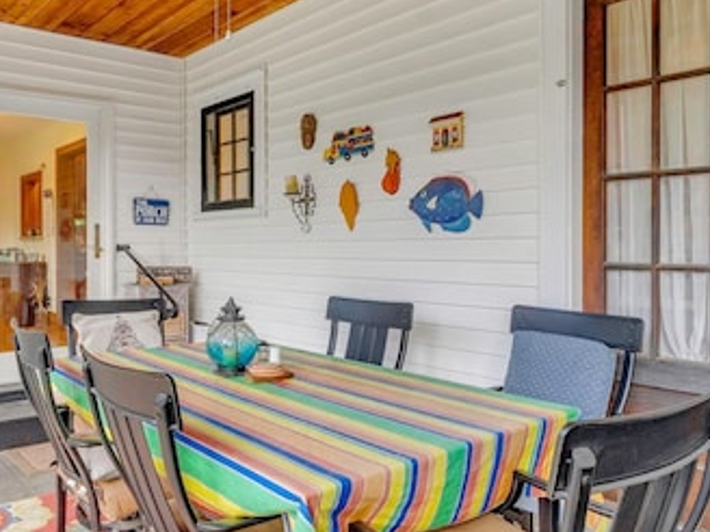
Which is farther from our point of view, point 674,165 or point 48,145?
point 48,145

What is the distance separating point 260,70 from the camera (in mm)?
4683

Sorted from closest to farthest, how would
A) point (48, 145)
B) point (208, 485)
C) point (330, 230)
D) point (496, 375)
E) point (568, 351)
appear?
point (208, 485), point (568, 351), point (496, 375), point (330, 230), point (48, 145)

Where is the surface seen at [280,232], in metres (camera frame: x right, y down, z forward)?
(-0.54, -0.24, 4.52)

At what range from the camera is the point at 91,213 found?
5.02m

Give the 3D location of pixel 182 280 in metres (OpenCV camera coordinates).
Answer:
(-1.44, 0.11, 5.22)

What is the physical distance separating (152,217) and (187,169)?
53 centimetres

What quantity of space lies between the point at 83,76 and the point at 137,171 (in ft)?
2.77

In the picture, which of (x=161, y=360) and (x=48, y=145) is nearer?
(x=161, y=360)

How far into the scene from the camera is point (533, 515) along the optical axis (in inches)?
87.5

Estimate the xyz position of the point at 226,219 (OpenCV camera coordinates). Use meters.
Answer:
(-1.04, -0.37, 5.05)

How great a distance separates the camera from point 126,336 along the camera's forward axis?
360 centimetres

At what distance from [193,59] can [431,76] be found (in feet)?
8.90

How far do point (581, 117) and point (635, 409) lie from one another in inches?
50.7

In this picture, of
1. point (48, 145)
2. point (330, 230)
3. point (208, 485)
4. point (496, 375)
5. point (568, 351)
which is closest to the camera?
point (208, 485)

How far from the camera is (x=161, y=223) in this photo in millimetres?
5310

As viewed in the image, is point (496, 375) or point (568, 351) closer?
point (568, 351)

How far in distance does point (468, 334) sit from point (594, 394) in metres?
0.99

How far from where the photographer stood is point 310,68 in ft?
14.0

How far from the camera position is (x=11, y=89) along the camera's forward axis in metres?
4.52

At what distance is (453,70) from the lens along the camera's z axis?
338 cm

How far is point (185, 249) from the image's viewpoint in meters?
5.46

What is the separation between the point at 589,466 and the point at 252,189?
3957 mm
